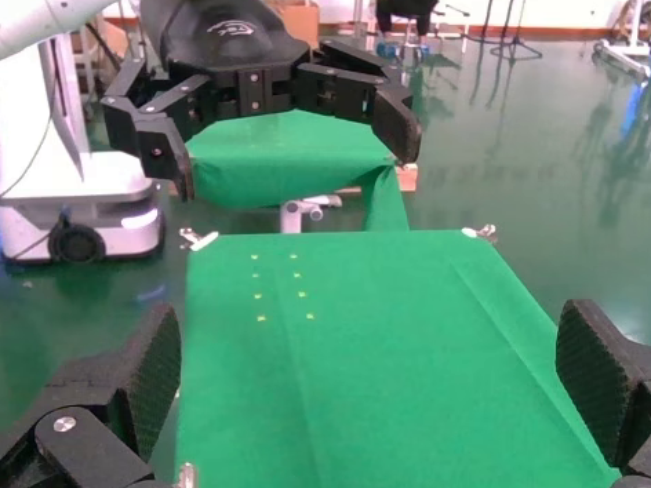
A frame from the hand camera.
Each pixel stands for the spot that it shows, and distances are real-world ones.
- spatial distance the spot at (367, 156) to the spot at (111, 268): 0.88 m
- the spot at (108, 214) or the spot at (367, 156) farther away: The spot at (108, 214)
- line length the spot at (491, 192) to the spot at (108, 214): 1.40 m
- direct distance the spot at (44, 184)–the spot at (643, 331): 1.71 m
- distance from camera to the spot at (111, 268): 1.79 m
